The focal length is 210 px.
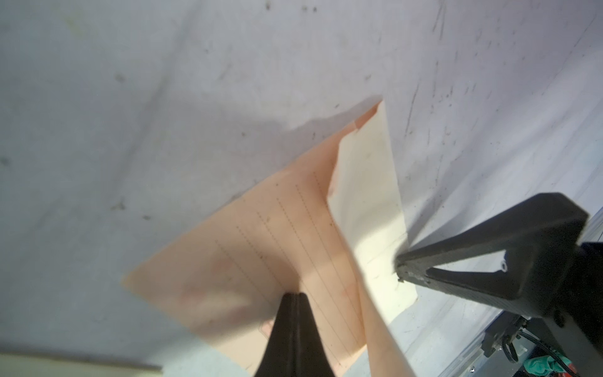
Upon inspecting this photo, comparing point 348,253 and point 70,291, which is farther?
point 348,253

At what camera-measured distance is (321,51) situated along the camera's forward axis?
0.064 meters

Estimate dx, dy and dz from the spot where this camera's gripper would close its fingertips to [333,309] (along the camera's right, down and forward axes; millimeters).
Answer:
(20, 12, 20)

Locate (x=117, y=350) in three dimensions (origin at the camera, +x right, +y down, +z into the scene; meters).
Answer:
(-0.059, 0.051, 0.069)

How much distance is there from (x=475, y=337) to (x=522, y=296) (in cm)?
24.9

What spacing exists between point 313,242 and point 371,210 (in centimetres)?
3.1

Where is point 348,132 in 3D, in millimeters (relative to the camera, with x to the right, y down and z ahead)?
(19, -18, 78)

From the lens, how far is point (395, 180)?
0.328 feet

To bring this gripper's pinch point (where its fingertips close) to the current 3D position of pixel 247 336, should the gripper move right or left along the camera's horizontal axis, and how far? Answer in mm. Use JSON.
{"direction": "left", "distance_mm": 22}

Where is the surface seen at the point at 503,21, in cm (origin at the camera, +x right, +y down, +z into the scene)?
(9.4, -7.0, 9.6)

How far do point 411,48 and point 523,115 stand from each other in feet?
0.376

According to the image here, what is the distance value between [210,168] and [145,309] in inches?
1.95

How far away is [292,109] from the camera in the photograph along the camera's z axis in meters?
0.066

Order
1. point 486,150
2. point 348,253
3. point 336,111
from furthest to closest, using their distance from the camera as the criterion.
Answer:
point 486,150 → point 348,253 → point 336,111

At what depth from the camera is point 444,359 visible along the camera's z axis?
0.820ft

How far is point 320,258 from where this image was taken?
9.7cm

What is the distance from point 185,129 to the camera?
0.056 m

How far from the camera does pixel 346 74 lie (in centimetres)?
7.0

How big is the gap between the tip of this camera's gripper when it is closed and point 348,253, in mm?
33

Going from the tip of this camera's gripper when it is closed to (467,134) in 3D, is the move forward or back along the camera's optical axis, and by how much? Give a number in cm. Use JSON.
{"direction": "forward", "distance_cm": 1.8}

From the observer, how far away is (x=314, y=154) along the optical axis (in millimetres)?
75

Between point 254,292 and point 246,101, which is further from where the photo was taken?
point 254,292

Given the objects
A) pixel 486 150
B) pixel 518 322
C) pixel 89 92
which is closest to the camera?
pixel 89 92

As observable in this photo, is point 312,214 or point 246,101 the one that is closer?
point 246,101

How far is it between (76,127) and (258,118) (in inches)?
1.62

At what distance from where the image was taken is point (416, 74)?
0.274 ft
